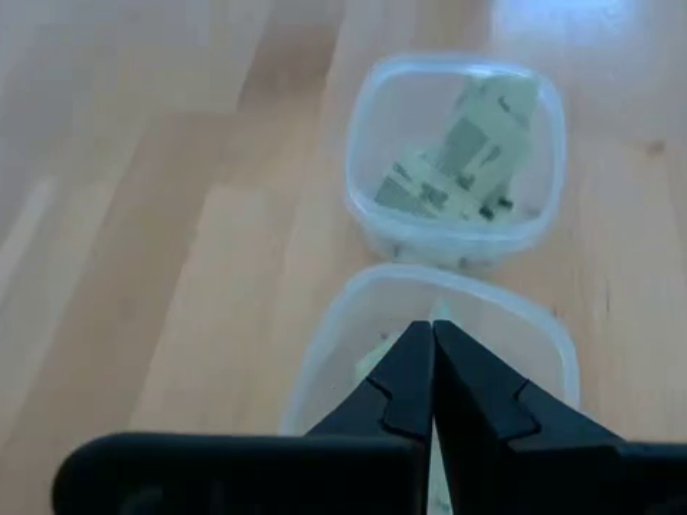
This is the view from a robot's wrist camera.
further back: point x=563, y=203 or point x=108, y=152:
point x=108, y=152
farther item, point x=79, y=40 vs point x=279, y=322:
point x=79, y=40
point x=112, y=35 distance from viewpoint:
303 mm
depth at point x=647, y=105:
244 mm
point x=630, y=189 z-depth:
222 mm
